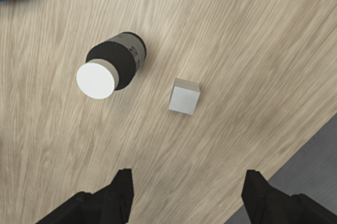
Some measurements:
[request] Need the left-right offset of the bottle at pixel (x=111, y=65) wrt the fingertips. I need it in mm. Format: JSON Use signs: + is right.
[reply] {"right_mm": -60}
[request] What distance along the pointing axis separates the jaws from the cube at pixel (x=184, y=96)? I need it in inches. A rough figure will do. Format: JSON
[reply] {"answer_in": 6}
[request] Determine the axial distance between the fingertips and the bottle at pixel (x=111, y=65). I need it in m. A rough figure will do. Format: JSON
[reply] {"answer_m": 0.07}
